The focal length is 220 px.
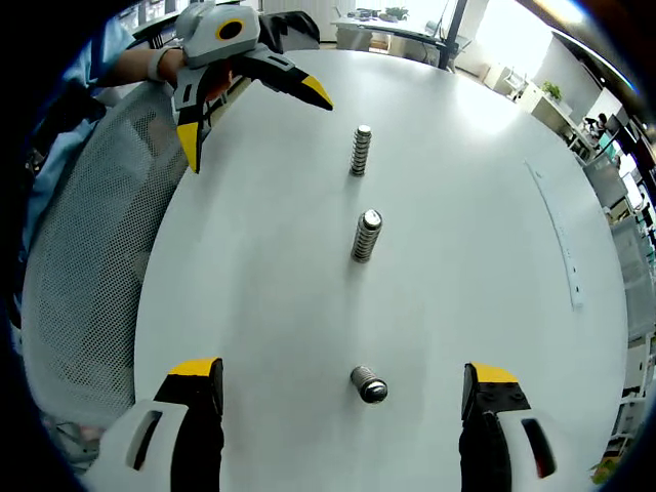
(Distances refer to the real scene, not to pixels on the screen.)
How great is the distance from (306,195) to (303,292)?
98 mm

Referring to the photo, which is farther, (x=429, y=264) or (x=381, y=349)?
(x=429, y=264)

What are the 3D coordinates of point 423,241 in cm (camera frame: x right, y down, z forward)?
(8.3, -1.9, 19.7)

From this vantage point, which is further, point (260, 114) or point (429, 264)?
point (260, 114)

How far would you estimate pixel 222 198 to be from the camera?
20.5 cm

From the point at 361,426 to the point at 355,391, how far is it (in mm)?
34

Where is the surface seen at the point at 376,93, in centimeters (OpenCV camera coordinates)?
(7.1, -29.9, 30.0)

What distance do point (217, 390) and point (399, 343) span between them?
0.454ft

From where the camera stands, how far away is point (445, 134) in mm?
267

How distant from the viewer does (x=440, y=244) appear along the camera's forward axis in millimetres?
197

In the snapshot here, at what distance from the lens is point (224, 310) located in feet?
0.546

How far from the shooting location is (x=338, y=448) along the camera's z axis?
0.129 metres

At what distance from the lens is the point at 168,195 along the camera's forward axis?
230mm

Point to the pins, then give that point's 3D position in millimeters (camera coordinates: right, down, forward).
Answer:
[371,218], at (22, -27, 135)

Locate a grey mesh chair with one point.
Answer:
(82,255)

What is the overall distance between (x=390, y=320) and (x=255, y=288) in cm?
11.5

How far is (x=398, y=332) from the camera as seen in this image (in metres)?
0.167

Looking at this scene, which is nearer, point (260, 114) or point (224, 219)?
point (224, 219)

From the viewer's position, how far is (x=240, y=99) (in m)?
0.286
